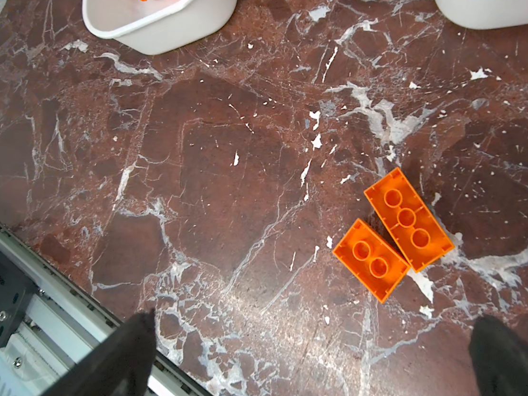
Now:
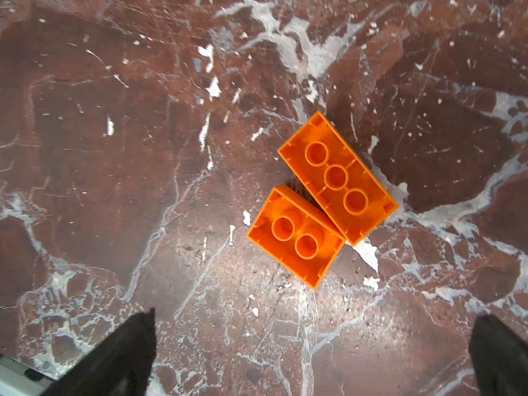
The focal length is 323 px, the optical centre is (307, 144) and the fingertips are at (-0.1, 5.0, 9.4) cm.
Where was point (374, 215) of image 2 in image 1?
[434, 252]
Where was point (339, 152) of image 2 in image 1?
[410, 200]
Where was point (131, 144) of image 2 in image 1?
[249, 174]
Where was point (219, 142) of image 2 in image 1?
[315, 181]
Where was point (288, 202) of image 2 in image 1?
[368, 231]
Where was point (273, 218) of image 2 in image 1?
[354, 242]
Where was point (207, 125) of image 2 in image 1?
[308, 167]
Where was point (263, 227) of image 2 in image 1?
[346, 247]
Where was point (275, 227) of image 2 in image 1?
[355, 249]
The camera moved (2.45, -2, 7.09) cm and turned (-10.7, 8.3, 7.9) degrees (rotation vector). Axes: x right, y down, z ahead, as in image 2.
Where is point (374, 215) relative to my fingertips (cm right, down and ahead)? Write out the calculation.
Same point in image 1: (434, 252)
Lens distortion: small, but non-square pixels can throw off triangulation
Depth ≈ 17.3 cm
Right of the camera ≈ 3.6 cm
Down from the camera ≈ 3.6 cm
From the fingertips = (right, down, depth) − fingertips = (3.6, 3.6, 17.3) − (-0.1, 5.0, 9.4) = (3.7, -1.4, 7.9) cm
If I closed now, would that point be between the fingertips? no
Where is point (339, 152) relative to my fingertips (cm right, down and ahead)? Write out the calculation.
Same point in image 1: (410, 200)
Lens distortion: small, but non-square pixels can throw off triangulation
Depth ≈ 17.8 cm
Right of the camera = (x − centre x) × depth / focal length = (339 − 307) × 17.8 / 323 = 1.8 cm
Down from the camera = (y − centre y) × depth / focal length = (152 − 144) × 17.8 / 323 = 0.4 cm
From the fingertips = (right, down, depth) − fingertips = (1.8, 0.4, 17.8) − (-0.1, 5.0, 9.4) = (1.9, -4.6, 8.4) cm
If I closed now, would that point be between the fingertips? no
